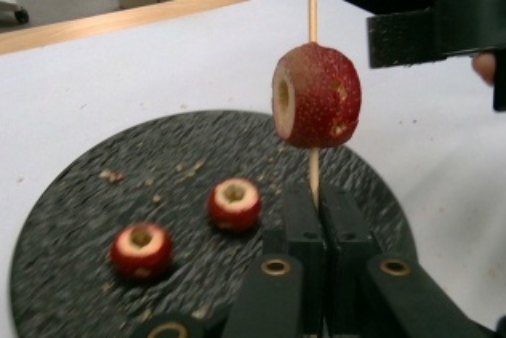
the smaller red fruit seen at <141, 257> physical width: 0.03 m
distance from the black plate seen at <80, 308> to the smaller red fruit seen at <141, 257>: 0.03 m
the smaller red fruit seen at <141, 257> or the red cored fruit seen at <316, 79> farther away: the smaller red fruit
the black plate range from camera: 0.16 m
